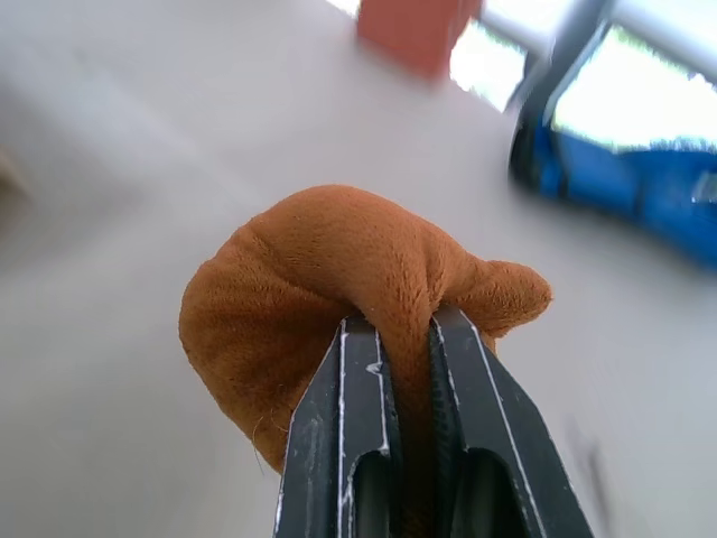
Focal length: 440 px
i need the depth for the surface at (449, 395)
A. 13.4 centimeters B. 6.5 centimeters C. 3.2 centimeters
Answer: B
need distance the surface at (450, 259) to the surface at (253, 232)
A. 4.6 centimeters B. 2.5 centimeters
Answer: A
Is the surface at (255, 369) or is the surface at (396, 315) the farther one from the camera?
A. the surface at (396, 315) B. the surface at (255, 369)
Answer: B
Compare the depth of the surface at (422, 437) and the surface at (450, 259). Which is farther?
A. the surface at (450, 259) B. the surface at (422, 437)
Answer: A
